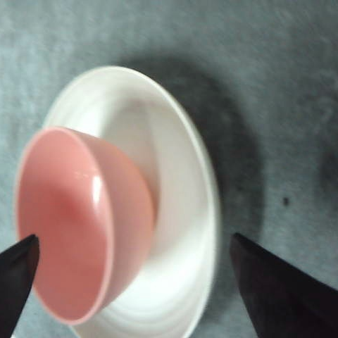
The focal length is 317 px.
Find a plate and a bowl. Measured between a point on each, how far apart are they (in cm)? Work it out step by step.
Plate: pixel (185, 211), depth: about 19.0 cm
Bowl: pixel (80, 225), depth: about 25.2 cm
Difference in the image plane: about 7.6 cm
Depth difference = 25.2 - 19.0 = 6.2 cm
Distance = sqrt(difference in the image plane^2 + depth difference^2) = sqrt(7.6^2 + 6.2^2) = 9.8 cm
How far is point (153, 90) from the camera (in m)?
0.184
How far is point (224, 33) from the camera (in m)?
0.176
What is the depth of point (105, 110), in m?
0.247
